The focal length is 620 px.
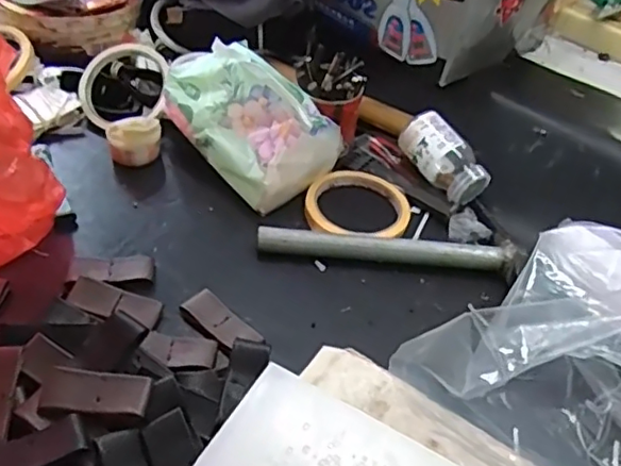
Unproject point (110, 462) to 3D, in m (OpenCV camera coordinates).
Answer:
(-0.114, 0.130, 0.355)

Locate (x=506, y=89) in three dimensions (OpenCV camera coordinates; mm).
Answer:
(199, -145, 633)

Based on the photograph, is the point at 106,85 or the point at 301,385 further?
the point at 106,85

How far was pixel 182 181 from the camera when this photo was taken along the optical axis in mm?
571

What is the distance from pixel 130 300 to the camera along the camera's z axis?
1.477ft

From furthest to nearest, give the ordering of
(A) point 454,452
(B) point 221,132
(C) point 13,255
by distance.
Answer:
(B) point 221,132 → (C) point 13,255 → (A) point 454,452

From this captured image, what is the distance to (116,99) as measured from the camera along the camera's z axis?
638 millimetres

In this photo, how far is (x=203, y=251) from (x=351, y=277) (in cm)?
12.3

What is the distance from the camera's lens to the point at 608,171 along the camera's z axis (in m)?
0.559

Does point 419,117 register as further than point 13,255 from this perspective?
Yes

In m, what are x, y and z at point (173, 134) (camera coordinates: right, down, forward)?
(-0.136, -0.098, 0.620)

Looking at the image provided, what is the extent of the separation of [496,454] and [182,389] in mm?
197

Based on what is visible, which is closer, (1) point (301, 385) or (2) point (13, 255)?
(1) point (301, 385)

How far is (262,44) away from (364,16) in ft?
0.384

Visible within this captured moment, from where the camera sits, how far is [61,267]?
469mm

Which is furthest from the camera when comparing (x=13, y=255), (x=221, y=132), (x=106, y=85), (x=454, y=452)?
(x=106, y=85)

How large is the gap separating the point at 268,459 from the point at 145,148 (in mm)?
328

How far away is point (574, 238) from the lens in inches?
18.39

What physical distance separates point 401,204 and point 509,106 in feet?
0.498

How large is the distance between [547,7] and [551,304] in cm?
36.9

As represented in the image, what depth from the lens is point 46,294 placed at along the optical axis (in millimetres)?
449

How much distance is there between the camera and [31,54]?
0.629 meters

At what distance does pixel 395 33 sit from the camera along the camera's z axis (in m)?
0.601
